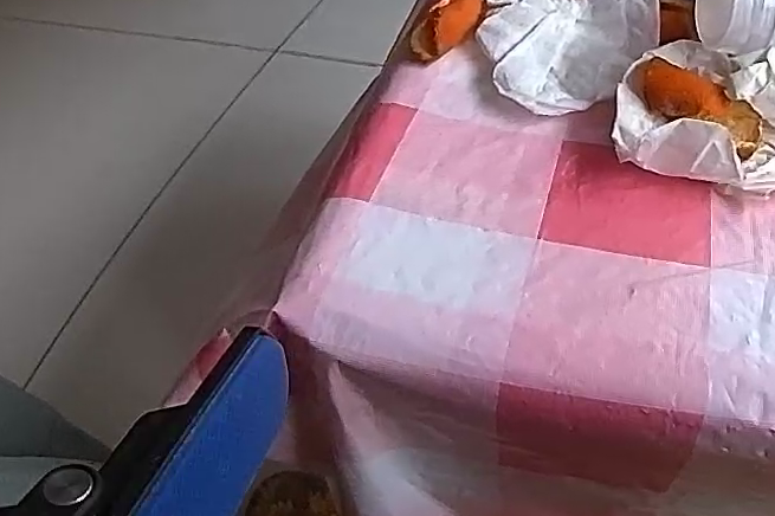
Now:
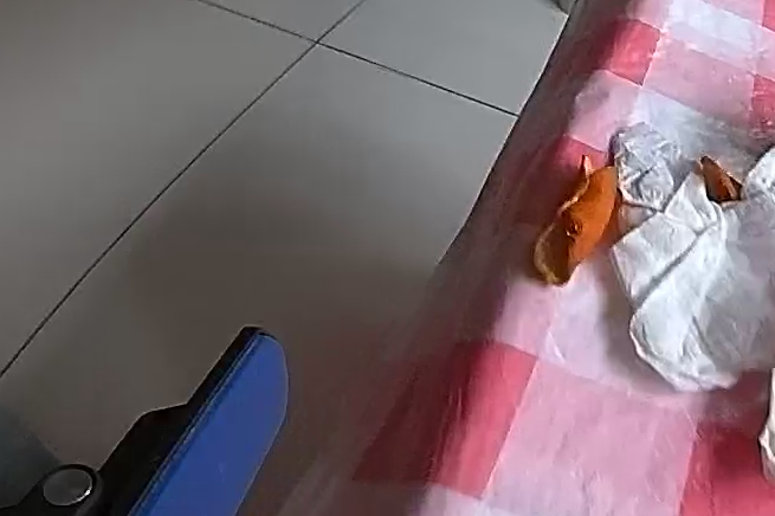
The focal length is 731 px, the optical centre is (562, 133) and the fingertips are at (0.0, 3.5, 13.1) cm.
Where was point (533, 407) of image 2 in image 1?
[413, 142]
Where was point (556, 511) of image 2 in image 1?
[434, 208]
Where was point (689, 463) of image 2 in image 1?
[555, 169]
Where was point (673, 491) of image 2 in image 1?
[541, 188]
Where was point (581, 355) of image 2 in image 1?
[456, 106]
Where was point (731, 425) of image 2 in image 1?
[595, 142]
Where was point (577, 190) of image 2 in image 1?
out of view
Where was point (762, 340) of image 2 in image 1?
[614, 76]
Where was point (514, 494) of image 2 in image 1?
[396, 197]
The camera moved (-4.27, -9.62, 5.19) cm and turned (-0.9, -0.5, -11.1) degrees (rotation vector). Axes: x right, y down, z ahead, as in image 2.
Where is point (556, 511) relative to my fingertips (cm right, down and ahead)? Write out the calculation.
Same point in image 1: (434, 208)
Lens distortion: too large to triangulate
Depth by eye ≈ 18.9 cm
Right of the camera ≈ -0.2 cm
Down from the camera ≈ 10.8 cm
Offset = (right, down, depth) - fingertips = (-0.2, 10.8, 18.9) - (0.0, 3.5, 13.1) = (-0.2, 7.3, 5.8) cm
If I closed now, would that point be between the fingertips? no
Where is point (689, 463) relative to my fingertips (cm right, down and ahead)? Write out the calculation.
Same point in image 1: (555, 169)
Lens distortion: too large to triangulate
Depth by eye ≈ 21.1 cm
Right of the camera ≈ 4.0 cm
Down from the camera ≈ 10.4 cm
Offset = (right, down, depth) - fingertips = (4.0, 10.4, 21.1) - (0.0, 3.5, 13.1) = (4.0, 6.9, 8.0) cm
If I closed now, would that point be between the fingertips? no
